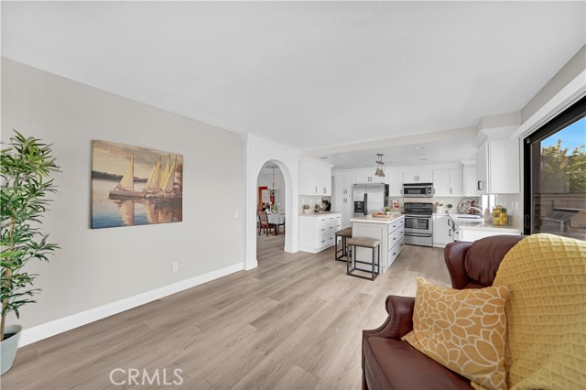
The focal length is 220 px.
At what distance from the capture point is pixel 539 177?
2654 mm

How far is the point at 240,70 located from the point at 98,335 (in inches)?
112

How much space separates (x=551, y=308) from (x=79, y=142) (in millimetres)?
3611

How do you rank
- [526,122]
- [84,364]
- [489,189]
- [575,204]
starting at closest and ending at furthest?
[84,364] < [575,204] < [526,122] < [489,189]

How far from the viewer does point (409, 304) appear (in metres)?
1.33

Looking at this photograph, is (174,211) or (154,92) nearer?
(154,92)

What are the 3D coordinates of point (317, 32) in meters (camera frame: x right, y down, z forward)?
(0.17, -1.16, 1.55)

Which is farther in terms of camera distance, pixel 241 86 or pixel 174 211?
pixel 174 211

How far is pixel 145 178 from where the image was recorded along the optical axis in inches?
104

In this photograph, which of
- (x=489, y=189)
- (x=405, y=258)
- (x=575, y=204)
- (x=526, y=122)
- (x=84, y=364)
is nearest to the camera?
(x=84, y=364)

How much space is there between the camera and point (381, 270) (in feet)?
12.9

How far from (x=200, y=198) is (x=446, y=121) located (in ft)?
12.7

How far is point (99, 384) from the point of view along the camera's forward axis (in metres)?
1.53

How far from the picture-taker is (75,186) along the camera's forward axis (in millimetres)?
2152

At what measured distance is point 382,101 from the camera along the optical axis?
2.59m

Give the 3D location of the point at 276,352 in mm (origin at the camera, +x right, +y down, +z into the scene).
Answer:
(-144, 1343, 1842)

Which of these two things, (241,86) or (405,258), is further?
(405,258)

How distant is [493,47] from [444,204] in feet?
18.2

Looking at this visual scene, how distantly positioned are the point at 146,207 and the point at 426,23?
3.24 meters

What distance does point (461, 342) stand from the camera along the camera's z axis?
1047 millimetres

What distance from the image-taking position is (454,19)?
1.42 meters

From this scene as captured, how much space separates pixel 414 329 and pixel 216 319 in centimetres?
197

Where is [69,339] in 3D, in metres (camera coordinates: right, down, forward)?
(-2.06, 1.33, 1.99)
